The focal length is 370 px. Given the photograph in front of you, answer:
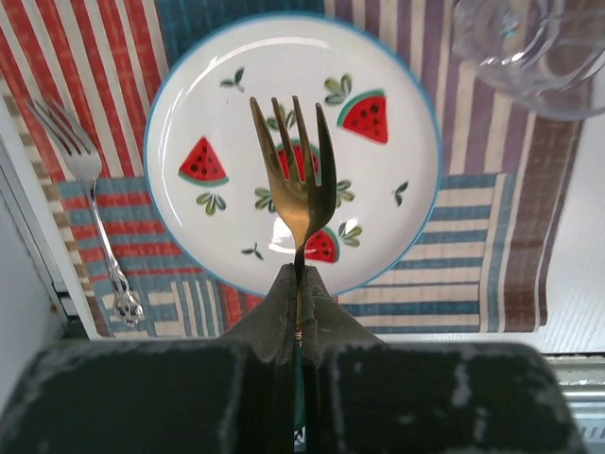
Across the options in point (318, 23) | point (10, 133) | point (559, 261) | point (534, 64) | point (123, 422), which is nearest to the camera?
point (123, 422)

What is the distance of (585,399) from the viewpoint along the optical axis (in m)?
0.38

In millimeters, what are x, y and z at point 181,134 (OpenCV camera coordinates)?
(-86, -65, 255)

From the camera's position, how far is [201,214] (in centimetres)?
28.4

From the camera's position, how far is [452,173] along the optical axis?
0.890ft

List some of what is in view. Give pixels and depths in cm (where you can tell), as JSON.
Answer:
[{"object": "watermelon plate", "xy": [397, 124], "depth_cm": 24.8}, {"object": "gold fork", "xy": [295, 181], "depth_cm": 13.3}, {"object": "silver fork", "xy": [90, 199], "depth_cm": 28.8}, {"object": "glass", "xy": [529, 48]}]

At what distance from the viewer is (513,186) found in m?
0.28

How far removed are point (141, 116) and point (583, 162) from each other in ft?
1.05

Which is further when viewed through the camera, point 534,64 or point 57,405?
point 534,64

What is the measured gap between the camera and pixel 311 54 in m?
0.23

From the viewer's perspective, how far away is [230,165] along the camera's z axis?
26.8 centimetres

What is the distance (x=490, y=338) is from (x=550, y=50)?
23.1cm

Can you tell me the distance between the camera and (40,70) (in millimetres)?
245

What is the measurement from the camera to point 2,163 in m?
0.30

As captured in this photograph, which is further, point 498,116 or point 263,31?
point 498,116

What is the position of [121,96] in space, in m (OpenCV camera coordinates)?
(-0.129, -0.091, 0.255)

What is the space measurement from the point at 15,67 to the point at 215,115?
134 mm

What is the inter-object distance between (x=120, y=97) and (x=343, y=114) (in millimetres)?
156
